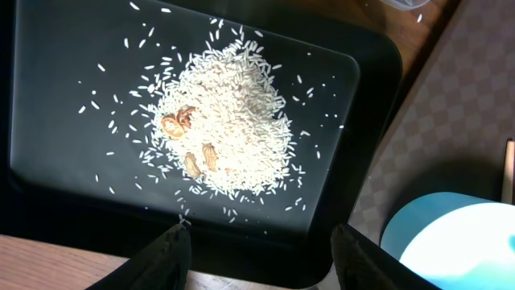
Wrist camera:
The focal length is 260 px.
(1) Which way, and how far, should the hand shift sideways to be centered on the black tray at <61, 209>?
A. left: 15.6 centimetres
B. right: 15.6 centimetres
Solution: A
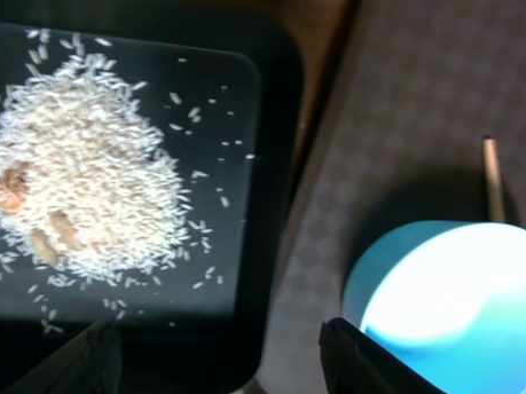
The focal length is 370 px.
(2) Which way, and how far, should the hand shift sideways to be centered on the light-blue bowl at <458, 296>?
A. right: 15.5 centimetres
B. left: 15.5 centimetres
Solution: A
